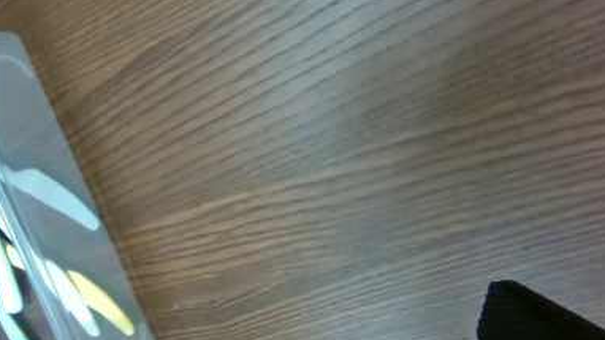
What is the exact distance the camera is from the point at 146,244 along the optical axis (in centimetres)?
39.5

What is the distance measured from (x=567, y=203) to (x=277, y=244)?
182 millimetres

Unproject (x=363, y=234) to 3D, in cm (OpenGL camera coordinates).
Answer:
(4.0, -4.3, -36.0)

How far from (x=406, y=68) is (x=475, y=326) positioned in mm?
175

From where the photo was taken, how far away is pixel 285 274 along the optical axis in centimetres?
37.9

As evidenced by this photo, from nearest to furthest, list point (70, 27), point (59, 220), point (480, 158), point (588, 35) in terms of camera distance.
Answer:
point (588, 35) → point (480, 158) → point (70, 27) → point (59, 220)

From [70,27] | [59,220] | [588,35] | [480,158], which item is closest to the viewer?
[588,35]

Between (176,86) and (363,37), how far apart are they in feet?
0.435

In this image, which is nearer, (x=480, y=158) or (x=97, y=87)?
(x=480, y=158)

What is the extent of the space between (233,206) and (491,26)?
20.3 centimetres

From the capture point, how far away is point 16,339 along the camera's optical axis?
43.2cm

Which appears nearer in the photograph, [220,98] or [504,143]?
[504,143]

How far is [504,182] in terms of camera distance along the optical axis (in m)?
0.333

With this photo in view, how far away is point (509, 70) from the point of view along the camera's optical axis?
0.314m

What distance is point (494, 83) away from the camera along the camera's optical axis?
0.317 m

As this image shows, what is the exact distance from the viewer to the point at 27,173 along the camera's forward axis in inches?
12.96

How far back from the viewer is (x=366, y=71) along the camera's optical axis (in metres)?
0.328

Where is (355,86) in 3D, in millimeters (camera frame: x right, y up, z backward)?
(33, 54, -332)

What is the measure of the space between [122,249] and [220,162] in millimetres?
115

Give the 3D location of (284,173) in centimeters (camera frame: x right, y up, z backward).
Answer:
(-1.3, -0.2, -35.7)

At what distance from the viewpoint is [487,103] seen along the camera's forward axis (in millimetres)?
321

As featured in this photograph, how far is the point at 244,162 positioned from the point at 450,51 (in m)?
0.151

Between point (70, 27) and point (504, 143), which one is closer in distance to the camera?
point (504, 143)
